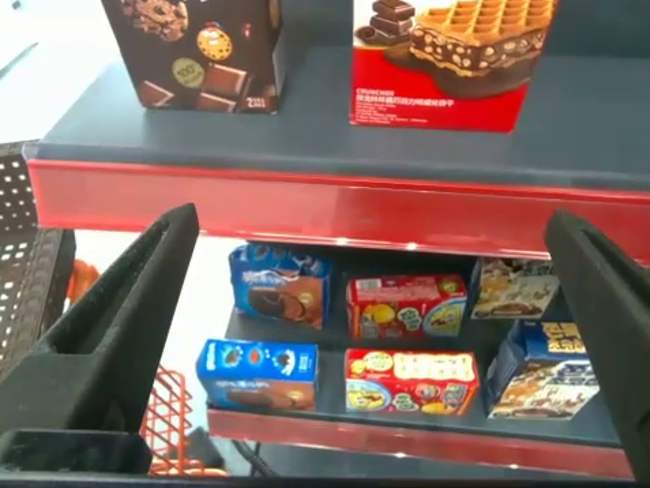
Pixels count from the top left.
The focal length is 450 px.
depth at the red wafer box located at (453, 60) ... 0.22 m
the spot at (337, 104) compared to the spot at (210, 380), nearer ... the spot at (337, 104)
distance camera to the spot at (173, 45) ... 0.25 m
